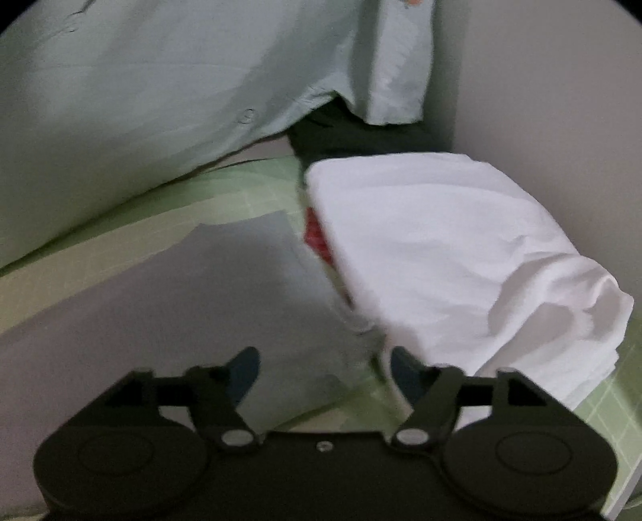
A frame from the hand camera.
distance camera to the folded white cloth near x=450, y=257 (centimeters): 23.1
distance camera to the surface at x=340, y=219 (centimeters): 26.9
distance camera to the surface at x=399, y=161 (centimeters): 32.5
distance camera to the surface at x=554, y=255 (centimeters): 21.5
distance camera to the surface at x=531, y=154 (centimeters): 31.4
